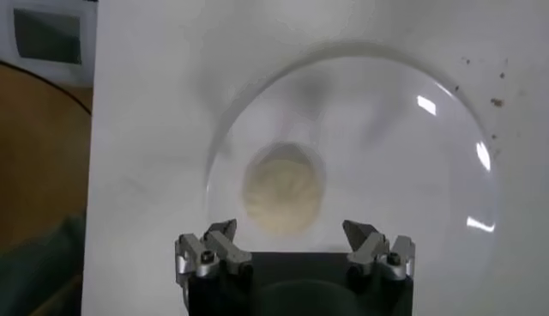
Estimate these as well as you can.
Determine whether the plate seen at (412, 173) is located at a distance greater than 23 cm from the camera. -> yes
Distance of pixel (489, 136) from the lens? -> 33.3 cm
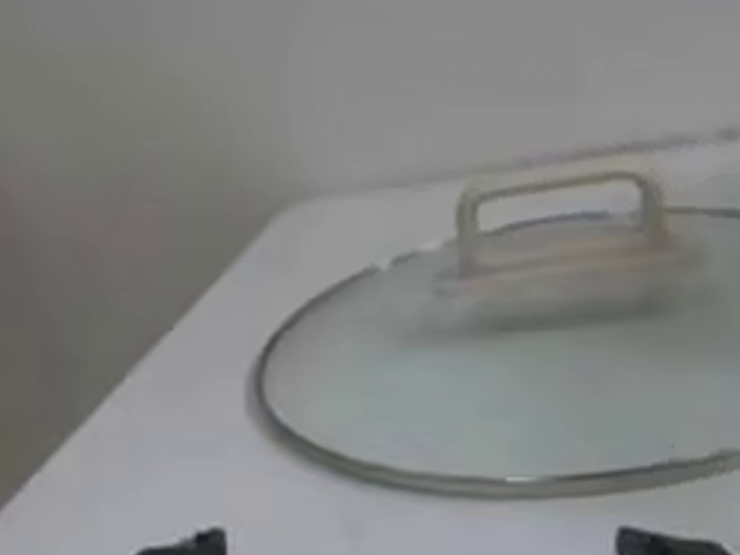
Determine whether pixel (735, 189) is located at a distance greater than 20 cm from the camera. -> yes
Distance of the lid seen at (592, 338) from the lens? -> 41.8 cm
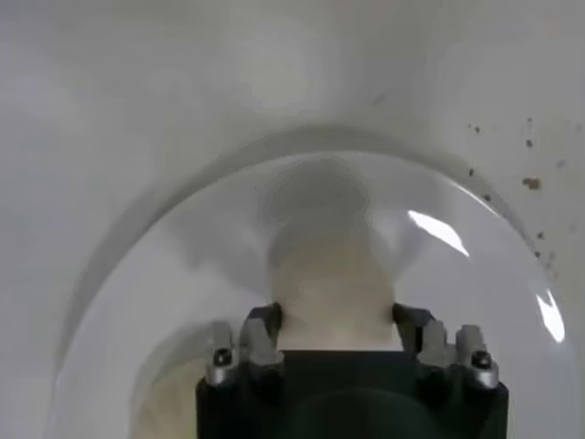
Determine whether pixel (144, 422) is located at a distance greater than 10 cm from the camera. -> yes
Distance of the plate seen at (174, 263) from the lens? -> 22.6 cm
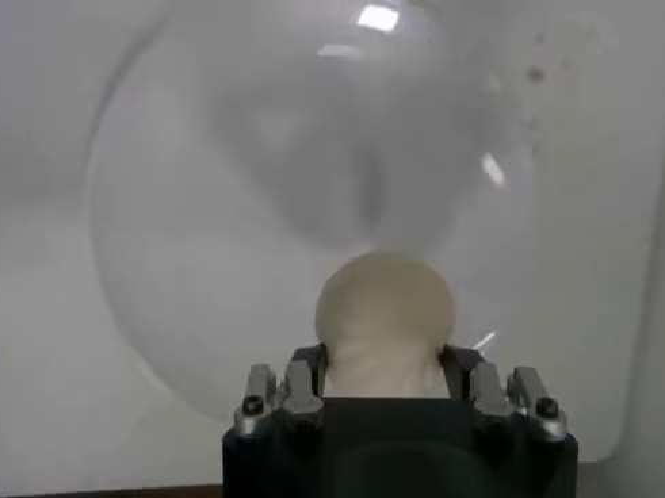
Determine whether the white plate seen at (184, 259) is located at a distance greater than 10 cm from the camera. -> yes
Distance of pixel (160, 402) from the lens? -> 32.6 cm
